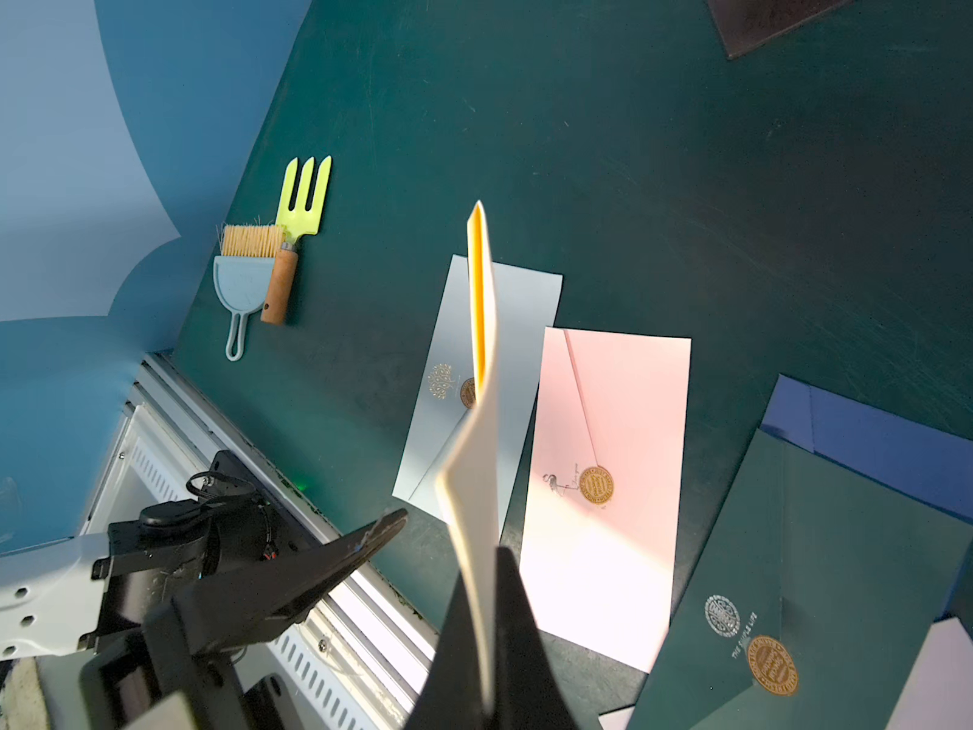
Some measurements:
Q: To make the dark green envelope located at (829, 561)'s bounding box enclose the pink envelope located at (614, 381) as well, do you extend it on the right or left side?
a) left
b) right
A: a
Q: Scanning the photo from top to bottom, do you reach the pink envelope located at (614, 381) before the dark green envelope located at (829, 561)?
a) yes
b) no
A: a
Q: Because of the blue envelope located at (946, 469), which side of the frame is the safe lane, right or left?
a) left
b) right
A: a
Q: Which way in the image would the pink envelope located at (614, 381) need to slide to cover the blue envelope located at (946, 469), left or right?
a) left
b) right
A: b
